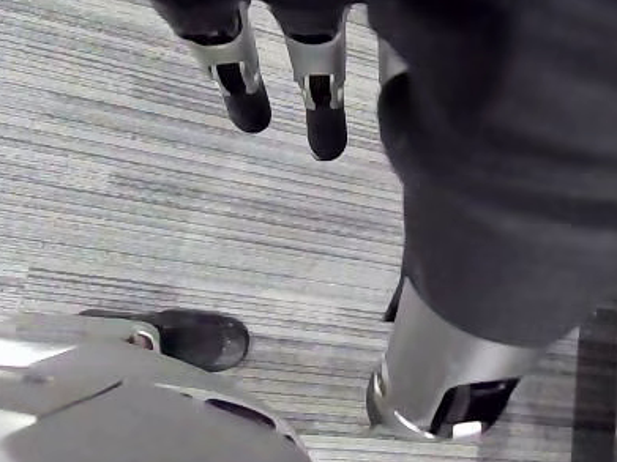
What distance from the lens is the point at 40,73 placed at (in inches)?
22.53

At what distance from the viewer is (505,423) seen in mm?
618

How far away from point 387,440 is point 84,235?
1.406 feet

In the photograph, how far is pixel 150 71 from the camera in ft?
1.918

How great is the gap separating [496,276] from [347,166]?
54.0cm

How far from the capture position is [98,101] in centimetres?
57.7

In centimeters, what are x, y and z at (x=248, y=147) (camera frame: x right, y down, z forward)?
(-7.1, -10.1, 59.3)

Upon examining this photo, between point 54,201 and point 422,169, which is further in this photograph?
point 54,201

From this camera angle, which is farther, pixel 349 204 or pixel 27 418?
pixel 349 204

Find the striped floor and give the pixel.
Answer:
(24,134)

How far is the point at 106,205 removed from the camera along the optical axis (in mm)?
573

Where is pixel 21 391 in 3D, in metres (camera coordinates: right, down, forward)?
(-0.090, 0.051, 0.171)

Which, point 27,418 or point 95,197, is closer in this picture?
point 27,418

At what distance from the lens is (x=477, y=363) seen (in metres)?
0.094

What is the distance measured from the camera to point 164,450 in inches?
5.53

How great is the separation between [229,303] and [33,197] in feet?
0.771

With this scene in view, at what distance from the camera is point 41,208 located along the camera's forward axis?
1.859ft

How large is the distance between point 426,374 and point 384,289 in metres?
0.507
